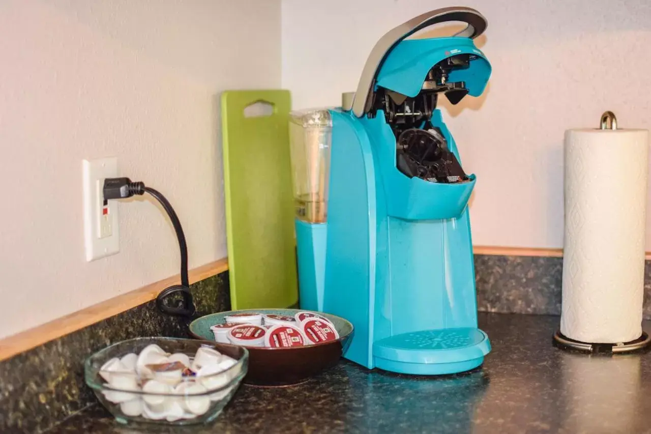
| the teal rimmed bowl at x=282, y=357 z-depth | 1279 millimetres. |
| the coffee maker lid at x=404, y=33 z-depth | 1319 millimetres. |
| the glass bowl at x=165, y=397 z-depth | 1186 millimetres. |
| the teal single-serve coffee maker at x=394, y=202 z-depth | 1377 millimetres. |
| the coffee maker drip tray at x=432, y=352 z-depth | 1349 millimetres. |
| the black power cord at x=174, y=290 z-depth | 1365 millimetres. |
